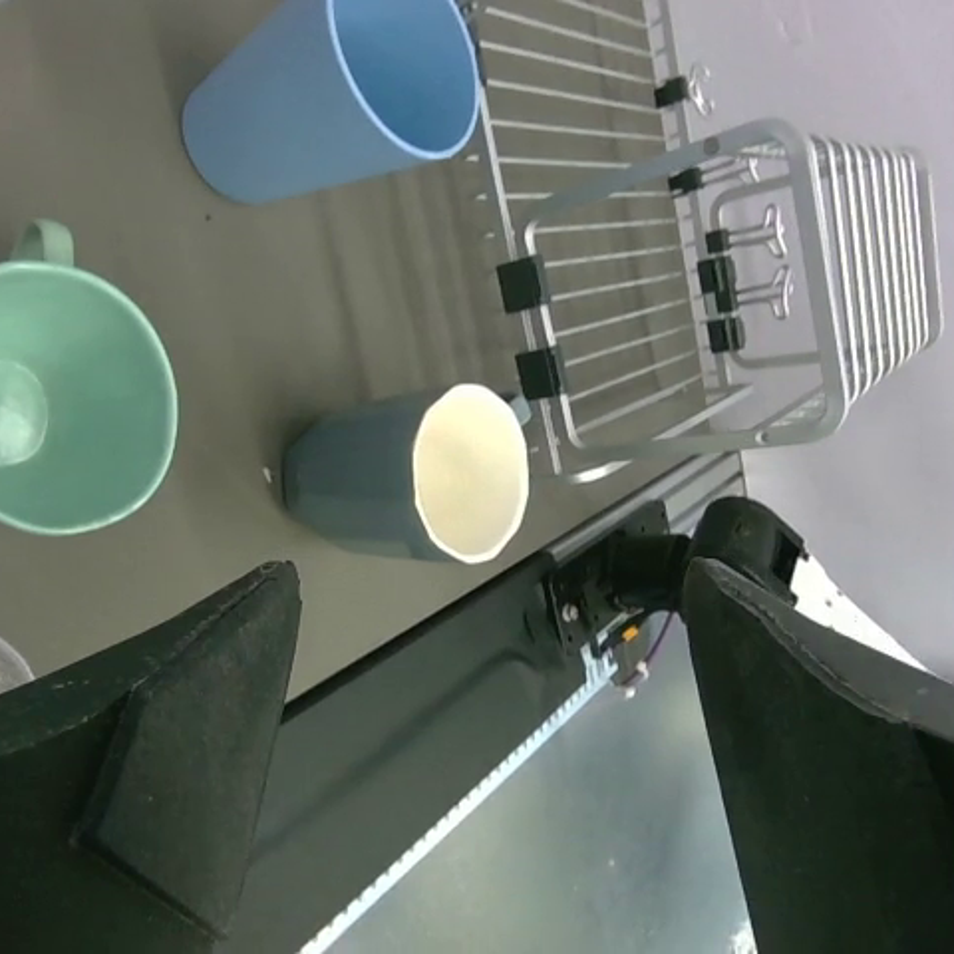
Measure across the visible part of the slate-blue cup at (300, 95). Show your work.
Real size ≈ 14.0 cm
Endpoints: (184, 122), (473, 55)
Apparent size = √((473 − 184)² + (122 − 55)²) = 297 px
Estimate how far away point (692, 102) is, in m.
0.774
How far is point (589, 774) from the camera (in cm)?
62.4
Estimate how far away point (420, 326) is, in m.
0.498
